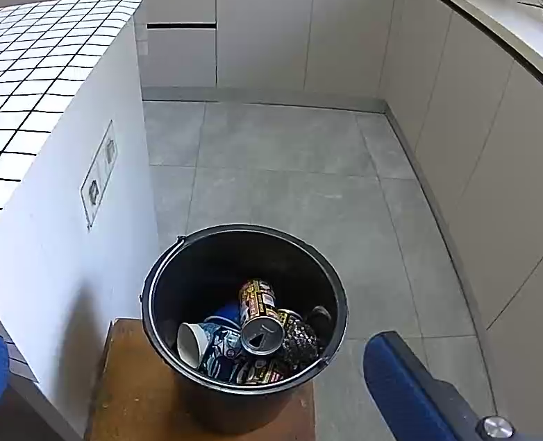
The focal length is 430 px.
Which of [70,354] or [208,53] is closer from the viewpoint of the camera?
[70,354]

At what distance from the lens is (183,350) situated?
1.964 feet

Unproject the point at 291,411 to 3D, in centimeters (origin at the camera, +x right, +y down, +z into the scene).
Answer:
(4.4, 30.9, 64.8)

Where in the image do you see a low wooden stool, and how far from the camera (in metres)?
[139,427], 0.593 metres

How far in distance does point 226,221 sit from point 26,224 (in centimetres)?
120.3

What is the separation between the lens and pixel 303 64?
6.600ft

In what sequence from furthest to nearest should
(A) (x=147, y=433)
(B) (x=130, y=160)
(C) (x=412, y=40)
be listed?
1. (C) (x=412, y=40)
2. (B) (x=130, y=160)
3. (A) (x=147, y=433)

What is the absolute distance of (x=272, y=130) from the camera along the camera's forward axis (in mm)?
2001

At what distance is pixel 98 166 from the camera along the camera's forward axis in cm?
62.2

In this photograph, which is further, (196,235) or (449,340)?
(449,340)

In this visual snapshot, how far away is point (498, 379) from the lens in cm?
110.4

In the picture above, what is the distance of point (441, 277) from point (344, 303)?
1096 millimetres

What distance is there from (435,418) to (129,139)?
81.9cm

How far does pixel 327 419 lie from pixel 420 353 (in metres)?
0.38

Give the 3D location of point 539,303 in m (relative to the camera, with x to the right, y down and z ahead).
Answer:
(0.722, 0.215, 0.957)

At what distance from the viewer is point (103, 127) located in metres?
0.62

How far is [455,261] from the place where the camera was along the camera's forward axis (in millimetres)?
1466

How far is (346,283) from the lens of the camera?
4.618 ft

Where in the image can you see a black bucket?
(242,399)
